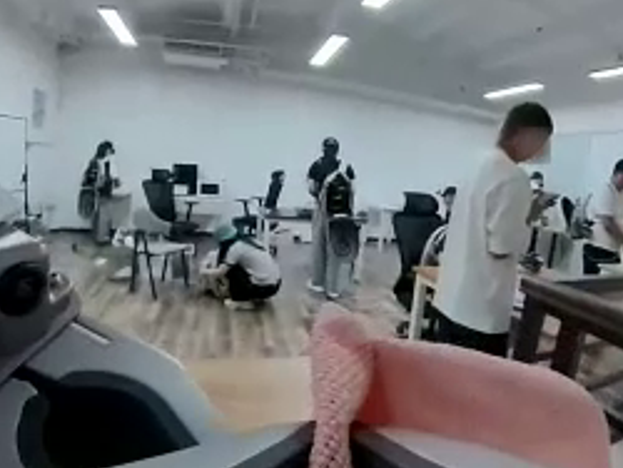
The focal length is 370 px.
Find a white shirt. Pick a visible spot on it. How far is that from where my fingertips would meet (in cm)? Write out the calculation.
Where the fingertips would meet: pixel (312, 410), depth ≈ 10.7 cm
White shirt: pixel (484, 235), depth ≈ 134.3 cm
Forward = object depth − fingertip depth = 134.3 − 10.7 = 123.6 cm
Right of the fingertips ≈ 56.0 cm
Down from the fingertips ≈ -4.6 cm
Total distance = √(forward² + right² + down²) = √(123.6² + 56.0² + (-4.6)²) = 135.8 cm
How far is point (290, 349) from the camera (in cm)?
288.7
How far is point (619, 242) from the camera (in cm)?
294.4
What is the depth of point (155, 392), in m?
0.122
